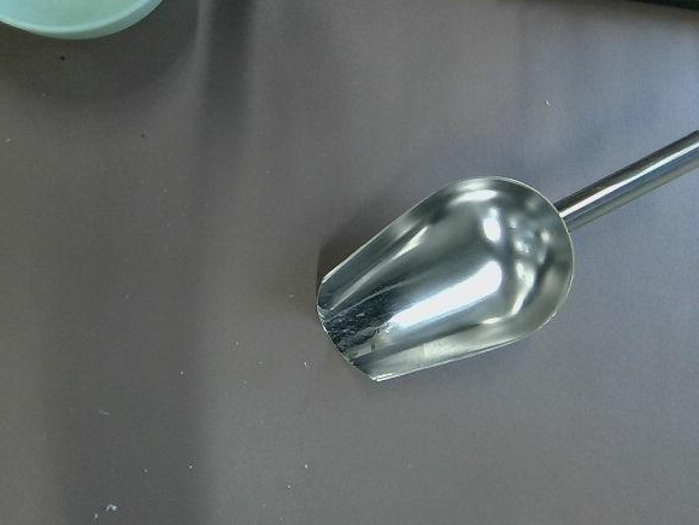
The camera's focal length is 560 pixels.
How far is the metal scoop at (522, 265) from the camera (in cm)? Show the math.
Real size ≈ 9.6 cm
Opposite edges: (493, 177), (542, 325)
Apparent size = √((542 - 493)² + (325 - 177)²) = 156 px
Distance from the camera = focal length · real size / apparent size = 560 · 9.6 / 156 = 34.5 cm
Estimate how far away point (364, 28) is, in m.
0.382
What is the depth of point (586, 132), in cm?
39.0
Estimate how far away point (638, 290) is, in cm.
39.1
